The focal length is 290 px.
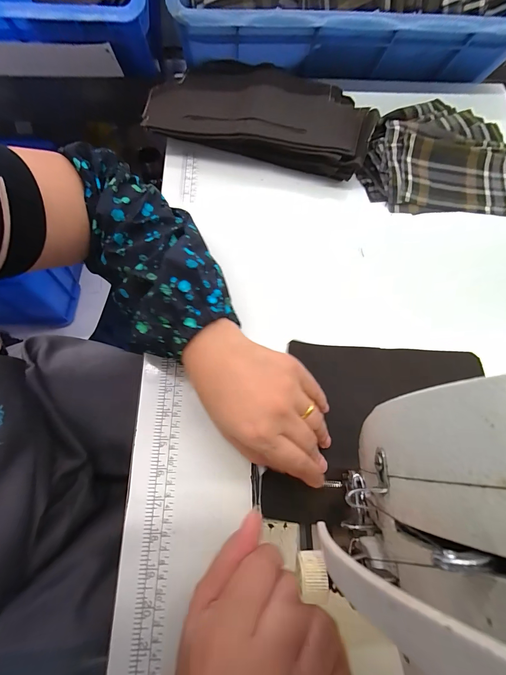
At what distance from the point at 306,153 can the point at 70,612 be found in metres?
0.648

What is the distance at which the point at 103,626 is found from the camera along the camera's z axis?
0.345 meters

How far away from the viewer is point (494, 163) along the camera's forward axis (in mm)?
407

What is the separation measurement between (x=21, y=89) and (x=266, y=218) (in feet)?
1.450

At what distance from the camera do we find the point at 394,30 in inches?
16.72

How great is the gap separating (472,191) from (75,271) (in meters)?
0.766

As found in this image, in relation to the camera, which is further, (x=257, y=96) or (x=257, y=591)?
(x=257, y=96)

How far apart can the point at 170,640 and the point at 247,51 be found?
0.703 meters

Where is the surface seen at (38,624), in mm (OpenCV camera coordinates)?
(-262, 349, 332)

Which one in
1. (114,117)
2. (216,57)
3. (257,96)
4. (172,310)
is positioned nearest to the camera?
(172,310)

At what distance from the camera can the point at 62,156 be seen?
0.264 m

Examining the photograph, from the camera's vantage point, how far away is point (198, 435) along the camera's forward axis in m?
0.272

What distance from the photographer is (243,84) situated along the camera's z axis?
0.434 m

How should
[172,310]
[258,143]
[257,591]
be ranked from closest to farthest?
[257,591]
[172,310]
[258,143]

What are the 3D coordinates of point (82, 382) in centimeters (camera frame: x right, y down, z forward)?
(-23.2, 6.2, 38.7)

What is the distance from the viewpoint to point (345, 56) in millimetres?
464

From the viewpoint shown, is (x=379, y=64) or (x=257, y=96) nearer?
(x=257, y=96)

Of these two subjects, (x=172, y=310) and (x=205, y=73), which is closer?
(x=172, y=310)

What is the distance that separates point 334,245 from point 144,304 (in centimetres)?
32.6

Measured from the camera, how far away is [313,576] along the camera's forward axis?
0.128 meters

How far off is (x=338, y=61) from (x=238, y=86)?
0.567 ft

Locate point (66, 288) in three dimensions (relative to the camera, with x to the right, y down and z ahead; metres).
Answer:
(-0.421, -0.108, 0.649)

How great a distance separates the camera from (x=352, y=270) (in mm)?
483
